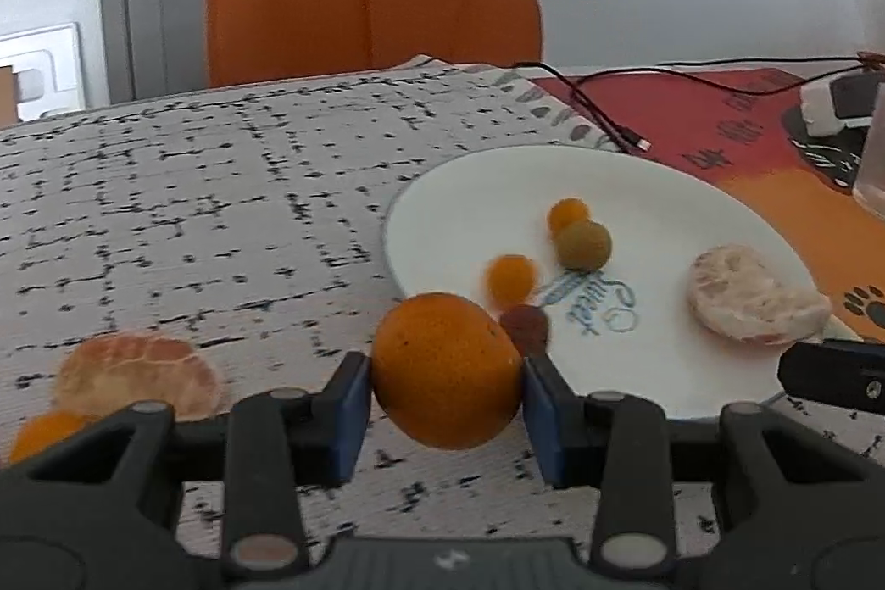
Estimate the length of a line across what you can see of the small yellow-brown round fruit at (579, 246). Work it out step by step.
Physical size ≈ 2.9 cm
Edge pixels: (554, 246), (611, 246)
Size in the image = 611 - 554 = 57 px
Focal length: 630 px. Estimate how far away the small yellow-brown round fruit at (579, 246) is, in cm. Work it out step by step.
Depth = focal length · physical size / size in the image = 630 · 2.9 / 57 = 32.1 cm
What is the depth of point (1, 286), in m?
0.256
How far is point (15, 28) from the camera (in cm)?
129.6
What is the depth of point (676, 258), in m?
0.327
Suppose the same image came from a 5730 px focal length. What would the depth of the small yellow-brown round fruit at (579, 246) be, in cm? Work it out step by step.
Depth = focal length · physical size / size in the image = 5730 · 2.9 / 57 = 291.5 cm
